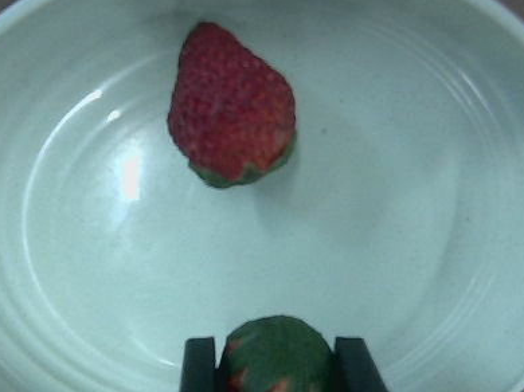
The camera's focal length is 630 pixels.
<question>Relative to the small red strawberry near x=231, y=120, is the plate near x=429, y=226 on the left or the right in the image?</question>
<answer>right</answer>
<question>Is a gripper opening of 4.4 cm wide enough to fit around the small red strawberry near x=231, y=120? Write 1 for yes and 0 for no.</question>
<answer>1</answer>
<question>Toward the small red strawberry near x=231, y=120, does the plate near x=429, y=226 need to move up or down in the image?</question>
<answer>up</answer>
